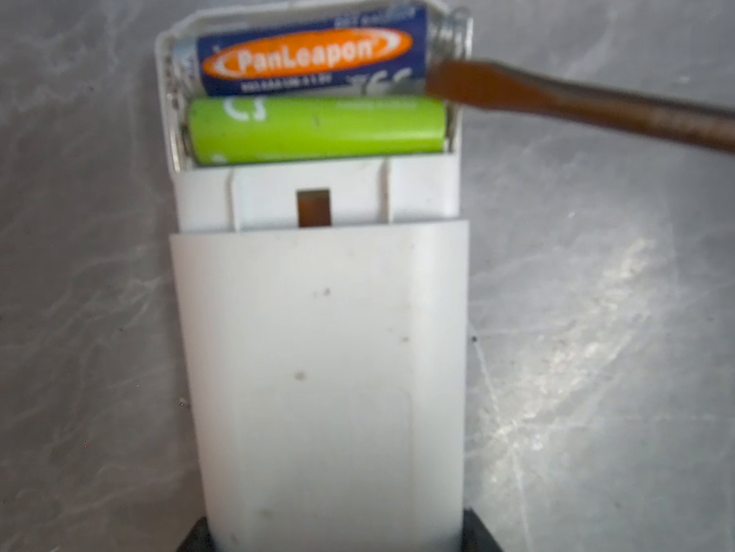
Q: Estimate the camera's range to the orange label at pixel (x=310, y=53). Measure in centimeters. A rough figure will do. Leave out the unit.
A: 7
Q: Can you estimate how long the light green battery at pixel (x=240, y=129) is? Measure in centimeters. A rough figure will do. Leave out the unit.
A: 4
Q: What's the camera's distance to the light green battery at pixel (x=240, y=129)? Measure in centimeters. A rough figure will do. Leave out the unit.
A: 7
